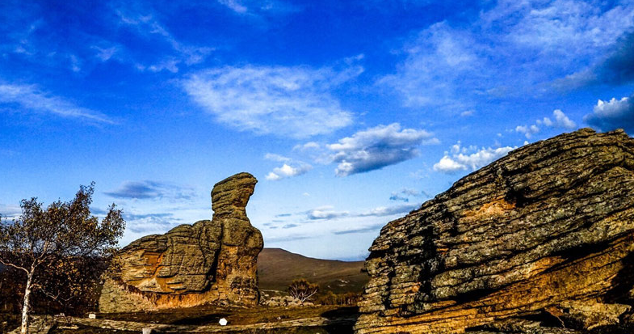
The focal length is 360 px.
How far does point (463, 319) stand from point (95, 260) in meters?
28.5

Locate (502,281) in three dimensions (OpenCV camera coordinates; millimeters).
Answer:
(11403, 7054, 21518)

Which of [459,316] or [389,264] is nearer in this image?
[459,316]

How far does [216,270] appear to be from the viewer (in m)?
71.1

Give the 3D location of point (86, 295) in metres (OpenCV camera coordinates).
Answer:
(-18.75, 10.48, 29.42)

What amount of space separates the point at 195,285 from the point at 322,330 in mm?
40278

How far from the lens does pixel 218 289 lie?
229 ft

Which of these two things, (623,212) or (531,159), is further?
(531,159)

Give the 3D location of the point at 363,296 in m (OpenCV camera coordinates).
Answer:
(3.88, 10.68, 29.20)

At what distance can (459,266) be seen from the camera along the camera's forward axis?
23518 mm

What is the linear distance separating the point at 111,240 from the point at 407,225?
25.3 meters

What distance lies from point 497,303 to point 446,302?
124 inches

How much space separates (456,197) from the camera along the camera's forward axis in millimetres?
27341

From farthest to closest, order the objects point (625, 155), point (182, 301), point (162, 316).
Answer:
point (182, 301) > point (162, 316) > point (625, 155)

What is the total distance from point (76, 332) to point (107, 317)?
14.9 meters

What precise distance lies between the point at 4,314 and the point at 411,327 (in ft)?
159

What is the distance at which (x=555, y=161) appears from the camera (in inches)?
948

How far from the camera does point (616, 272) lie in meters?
21.1

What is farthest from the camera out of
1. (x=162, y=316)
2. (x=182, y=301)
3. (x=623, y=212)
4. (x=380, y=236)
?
(x=182, y=301)

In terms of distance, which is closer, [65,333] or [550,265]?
[550,265]

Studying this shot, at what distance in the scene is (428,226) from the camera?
27.9 metres

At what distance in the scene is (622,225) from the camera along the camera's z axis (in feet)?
65.7

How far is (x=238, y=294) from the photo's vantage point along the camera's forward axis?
70.3 m
